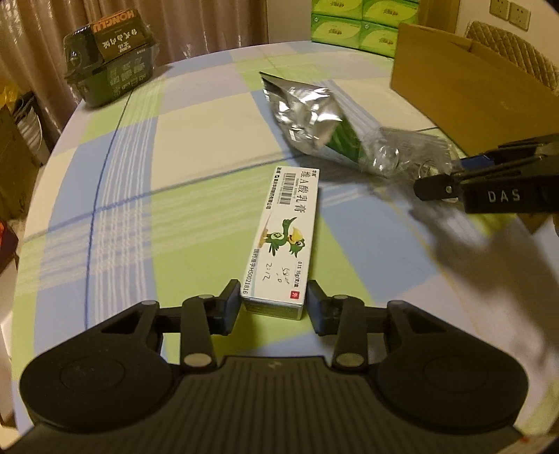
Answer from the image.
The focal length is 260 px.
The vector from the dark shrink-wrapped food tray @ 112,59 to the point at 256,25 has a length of 114 cm.
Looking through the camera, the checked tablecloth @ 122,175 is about 27 cm away.
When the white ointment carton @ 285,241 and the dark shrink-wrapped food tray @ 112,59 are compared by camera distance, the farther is the dark shrink-wrapped food tray.
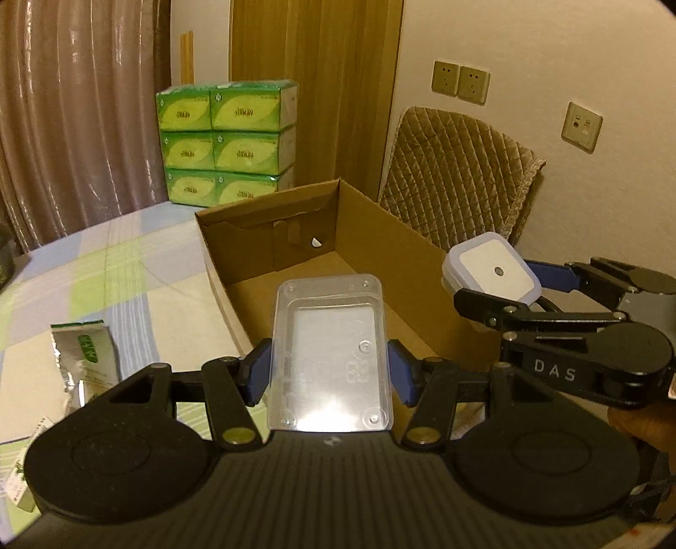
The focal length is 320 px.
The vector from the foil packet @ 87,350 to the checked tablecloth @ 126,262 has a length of 23 cm.
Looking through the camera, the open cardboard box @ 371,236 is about 42 cm away.
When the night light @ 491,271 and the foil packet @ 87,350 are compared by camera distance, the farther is the foil packet.
